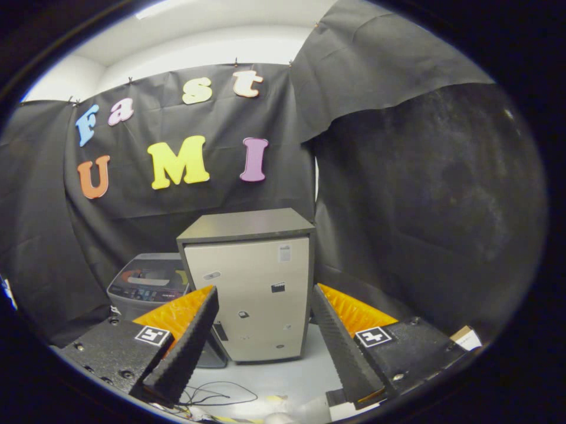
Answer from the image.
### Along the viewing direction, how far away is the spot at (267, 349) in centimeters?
58.5 centimetres

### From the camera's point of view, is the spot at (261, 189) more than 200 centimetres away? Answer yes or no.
No

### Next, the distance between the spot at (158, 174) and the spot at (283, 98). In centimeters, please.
91.1 centimetres

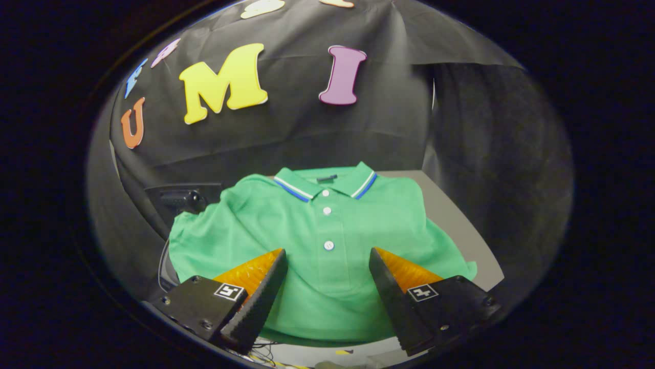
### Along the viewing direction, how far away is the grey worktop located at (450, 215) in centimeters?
20.0 centimetres

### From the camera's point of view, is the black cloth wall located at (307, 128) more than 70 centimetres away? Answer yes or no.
No

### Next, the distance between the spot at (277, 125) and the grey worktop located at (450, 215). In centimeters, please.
57.0 centimetres

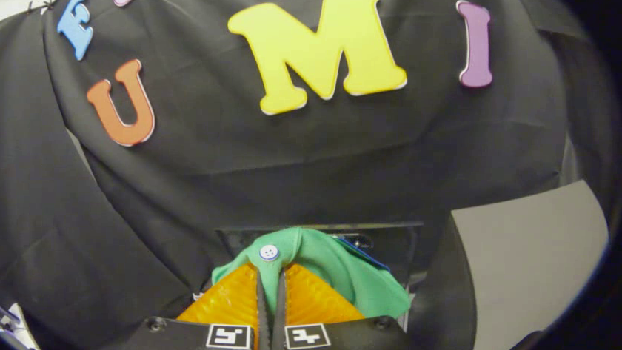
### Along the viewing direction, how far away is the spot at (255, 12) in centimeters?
34.4 centimetres

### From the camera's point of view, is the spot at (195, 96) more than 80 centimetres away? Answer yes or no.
No

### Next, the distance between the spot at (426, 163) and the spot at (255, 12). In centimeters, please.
56.7 centimetres

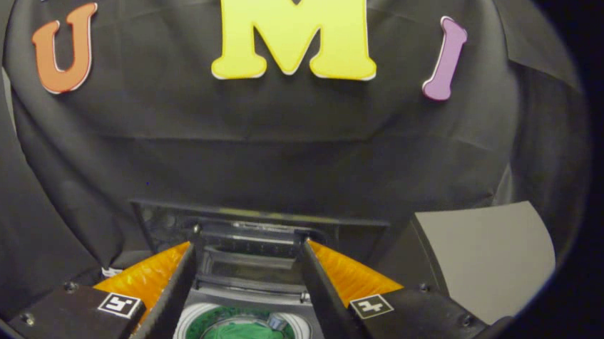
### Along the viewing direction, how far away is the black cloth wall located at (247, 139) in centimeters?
50.2 centimetres

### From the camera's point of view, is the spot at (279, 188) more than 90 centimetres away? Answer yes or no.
No

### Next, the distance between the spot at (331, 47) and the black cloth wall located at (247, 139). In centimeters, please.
29.2 centimetres

